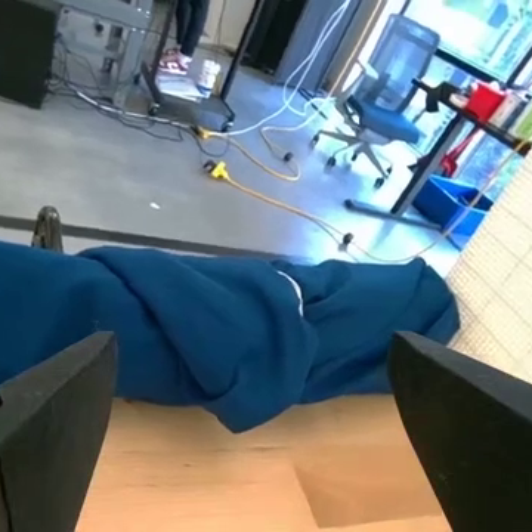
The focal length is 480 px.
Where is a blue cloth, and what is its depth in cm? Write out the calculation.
Location: (209, 325)
Edges: (185, 405), (194, 256)
Span in the image = √((194 - 185)² + (405 - 256)²) = 149 px
True span ≈ 7.7 cm
Distance from the camera = focal length · true span / span in the image = 480 · 7.7 / 149 = 24.8 cm
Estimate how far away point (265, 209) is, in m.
2.504
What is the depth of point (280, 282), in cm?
25.8
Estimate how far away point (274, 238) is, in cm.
229.7
